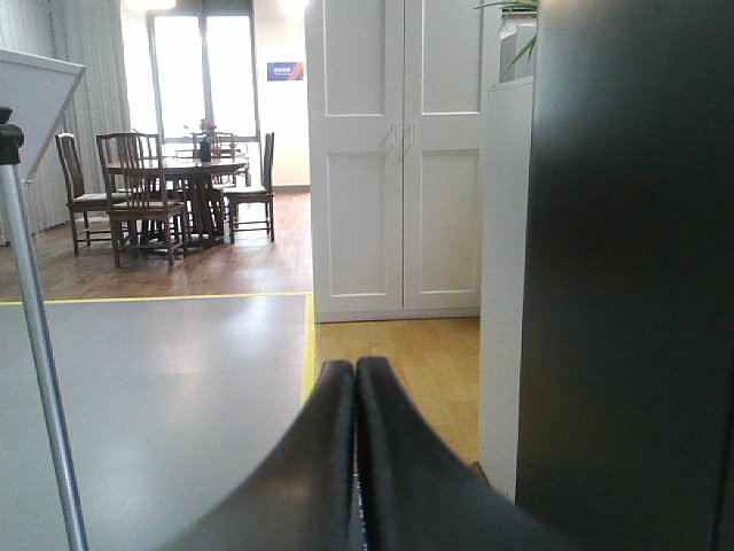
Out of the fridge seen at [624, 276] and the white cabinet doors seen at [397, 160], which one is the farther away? The farther one is the white cabinet doors.
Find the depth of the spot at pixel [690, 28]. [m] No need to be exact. I'd say 0.7 metres.
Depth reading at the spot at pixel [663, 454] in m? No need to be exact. 0.7 metres.
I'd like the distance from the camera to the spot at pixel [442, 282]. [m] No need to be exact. I'd estimate 3.2 metres.
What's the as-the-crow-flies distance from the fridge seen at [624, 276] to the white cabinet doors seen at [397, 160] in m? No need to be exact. ~2.3 metres
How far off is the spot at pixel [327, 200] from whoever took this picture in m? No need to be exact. The spot at pixel [327, 200] sits about 3.1 metres away.
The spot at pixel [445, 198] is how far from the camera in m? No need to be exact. The camera is 3.2 metres from the spot at pixel [445, 198].
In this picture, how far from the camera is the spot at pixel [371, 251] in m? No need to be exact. 3.2 metres or so.
